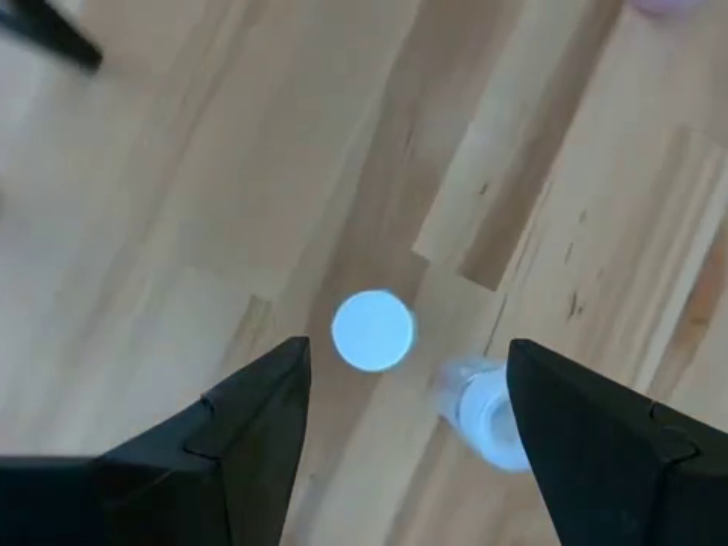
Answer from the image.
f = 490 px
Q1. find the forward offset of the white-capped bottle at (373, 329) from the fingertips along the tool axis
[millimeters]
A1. 49 mm

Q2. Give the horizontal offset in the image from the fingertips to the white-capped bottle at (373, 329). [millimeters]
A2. 10 mm to the left

